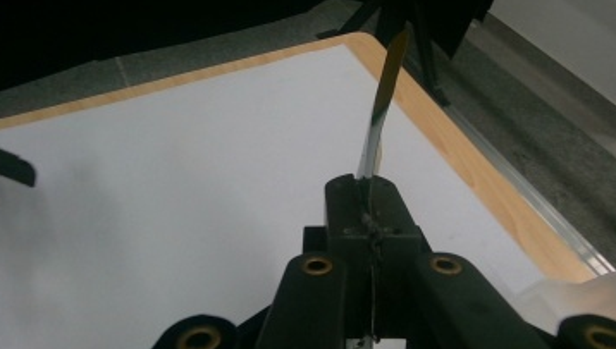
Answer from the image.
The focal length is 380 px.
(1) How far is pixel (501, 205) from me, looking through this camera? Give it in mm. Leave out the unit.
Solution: 382
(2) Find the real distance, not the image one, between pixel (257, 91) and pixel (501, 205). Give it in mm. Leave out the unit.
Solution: 294
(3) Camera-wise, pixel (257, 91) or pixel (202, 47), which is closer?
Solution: pixel (257, 91)
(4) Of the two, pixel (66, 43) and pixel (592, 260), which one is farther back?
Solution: pixel (66, 43)
